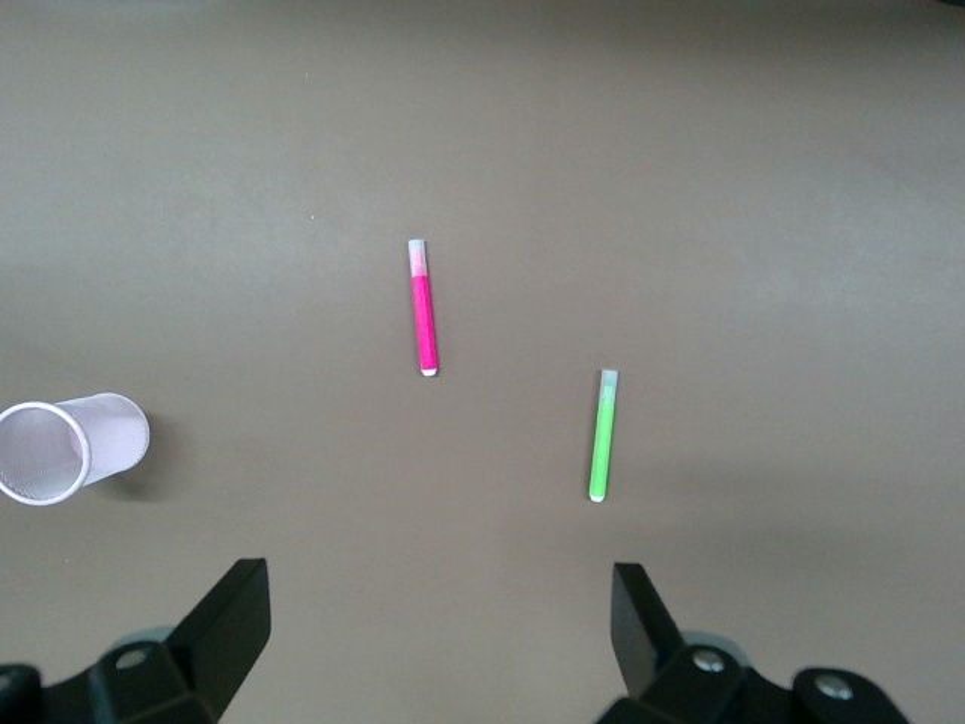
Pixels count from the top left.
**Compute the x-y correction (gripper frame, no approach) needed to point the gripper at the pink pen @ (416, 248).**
5.2 cm left; 12.5 cm up

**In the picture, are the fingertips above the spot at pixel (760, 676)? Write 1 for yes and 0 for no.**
1

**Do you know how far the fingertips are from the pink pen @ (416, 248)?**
About 44.0 cm

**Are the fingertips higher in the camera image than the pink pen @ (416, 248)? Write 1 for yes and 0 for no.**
0

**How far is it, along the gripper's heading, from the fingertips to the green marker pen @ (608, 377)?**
About 41.3 cm

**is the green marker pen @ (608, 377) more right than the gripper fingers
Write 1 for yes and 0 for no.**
1

